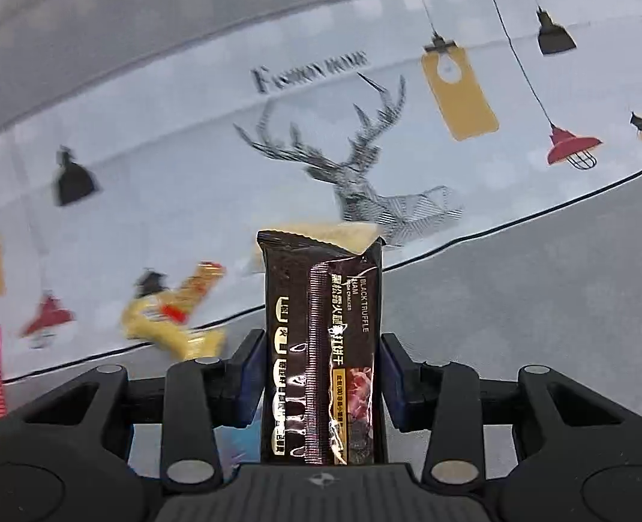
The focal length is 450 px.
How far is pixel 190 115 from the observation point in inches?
17.91

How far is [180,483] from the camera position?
56mm

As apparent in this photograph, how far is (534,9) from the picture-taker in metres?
0.462

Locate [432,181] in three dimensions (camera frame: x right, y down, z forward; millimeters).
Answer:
(116, -82, 454)

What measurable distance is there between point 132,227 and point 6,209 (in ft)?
0.596

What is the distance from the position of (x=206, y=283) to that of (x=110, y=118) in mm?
221

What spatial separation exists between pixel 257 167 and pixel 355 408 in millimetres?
378

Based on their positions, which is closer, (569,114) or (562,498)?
(562,498)

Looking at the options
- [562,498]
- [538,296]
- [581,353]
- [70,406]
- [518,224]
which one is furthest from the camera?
[518,224]

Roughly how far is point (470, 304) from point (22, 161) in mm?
509

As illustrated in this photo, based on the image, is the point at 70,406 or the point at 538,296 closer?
the point at 70,406

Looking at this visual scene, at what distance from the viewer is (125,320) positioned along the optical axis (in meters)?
0.412

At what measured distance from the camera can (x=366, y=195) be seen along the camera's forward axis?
0.458m

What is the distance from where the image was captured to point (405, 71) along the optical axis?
46.6 cm

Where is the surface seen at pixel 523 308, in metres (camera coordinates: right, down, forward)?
(0.159, 0.039, 0.327)

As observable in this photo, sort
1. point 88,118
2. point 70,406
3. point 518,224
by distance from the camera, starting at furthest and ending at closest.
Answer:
point 88,118 → point 518,224 → point 70,406

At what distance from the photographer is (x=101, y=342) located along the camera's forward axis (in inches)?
15.62

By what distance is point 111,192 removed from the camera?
460mm

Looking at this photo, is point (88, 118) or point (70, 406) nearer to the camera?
point (70, 406)

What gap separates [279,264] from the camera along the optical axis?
148mm

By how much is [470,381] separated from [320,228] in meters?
0.335

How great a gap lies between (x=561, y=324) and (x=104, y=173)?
47.7 cm

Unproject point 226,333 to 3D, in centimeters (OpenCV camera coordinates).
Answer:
(-8.0, 6.2, 37.4)
